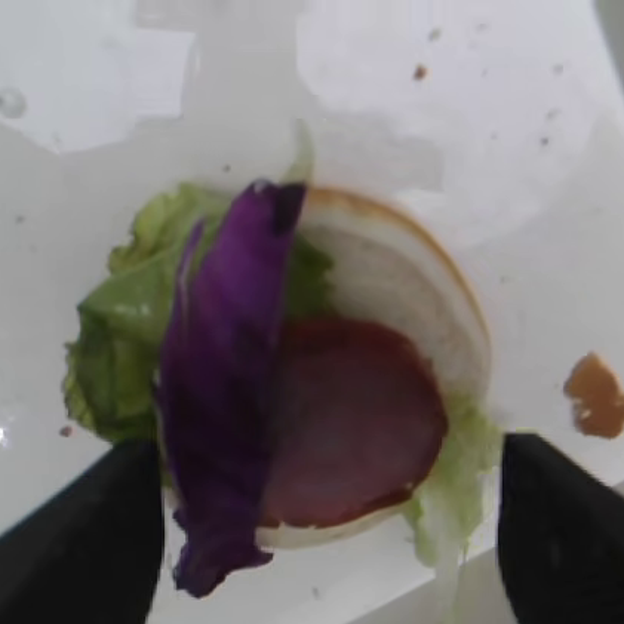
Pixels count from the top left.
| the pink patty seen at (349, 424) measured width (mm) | 38 |
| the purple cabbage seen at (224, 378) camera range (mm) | 138 |
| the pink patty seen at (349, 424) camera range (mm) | 153 |
